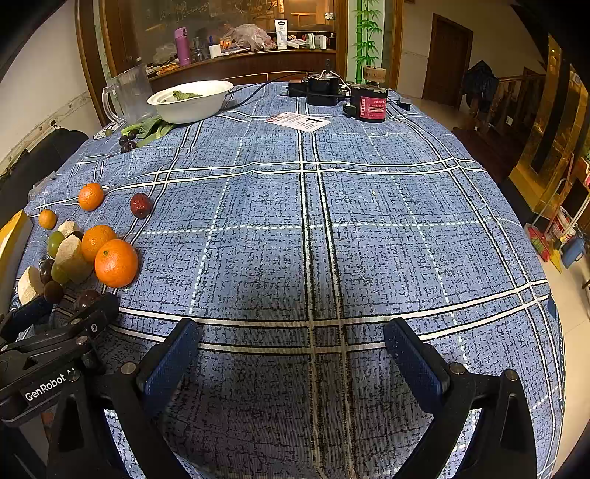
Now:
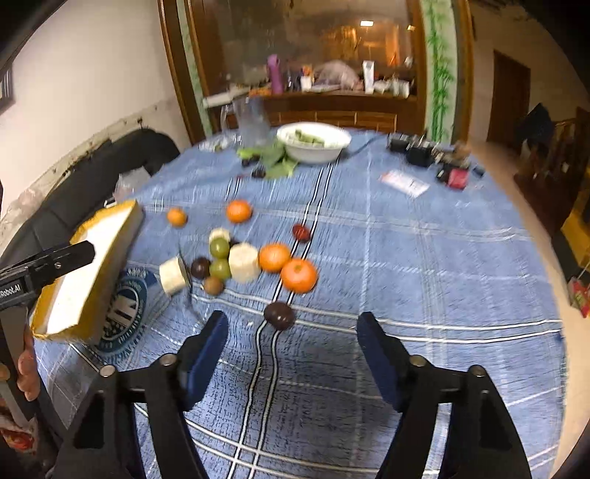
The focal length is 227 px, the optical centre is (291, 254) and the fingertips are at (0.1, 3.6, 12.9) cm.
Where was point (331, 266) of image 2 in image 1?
[163, 244]
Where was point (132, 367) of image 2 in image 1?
out of view
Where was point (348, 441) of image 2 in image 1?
out of view
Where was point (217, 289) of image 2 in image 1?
[55, 296]
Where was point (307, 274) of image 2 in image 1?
[118, 260]
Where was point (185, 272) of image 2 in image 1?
[39, 281]
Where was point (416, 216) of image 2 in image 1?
[305, 155]
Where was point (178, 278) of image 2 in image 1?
[29, 290]
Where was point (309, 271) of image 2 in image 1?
[123, 255]
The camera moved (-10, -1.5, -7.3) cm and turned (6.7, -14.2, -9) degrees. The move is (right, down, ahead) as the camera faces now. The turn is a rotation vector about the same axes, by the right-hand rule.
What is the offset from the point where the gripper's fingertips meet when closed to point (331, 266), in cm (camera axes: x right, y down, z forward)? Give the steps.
In image 1: (163, 244)
Lens distortion: too large to triangulate
Depth by eye ≈ 24.7 cm
Right of the camera = (x − centre x) × depth ÷ focal length = (331 − 291) × 24.7 ÷ 227 = 4.4 cm
Down from the camera = (y − centre y) × depth ÷ focal length = (266 − 254) × 24.7 ÷ 227 = 1.3 cm
From the fingertips = (right, down, depth) − fingertips = (4.4, 1.3, 24.7) − (0.1, 3.6, 12.9) = (4.3, -2.3, 11.8) cm
Between the fingers? no
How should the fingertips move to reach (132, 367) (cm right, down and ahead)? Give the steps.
In image 1: out of view, so can't triangulate
Depth by eye ≈ 17.5 cm
Right of the camera ≈ -17.1 cm
Down from the camera ≈ 12.2 cm
From the fingertips = (right, down, depth) − fingertips = (-17.1, 12.2, 17.5) − (0.1, 3.6, 12.9) = (-17.2, 8.6, 4.6) cm
Between the fingers? no
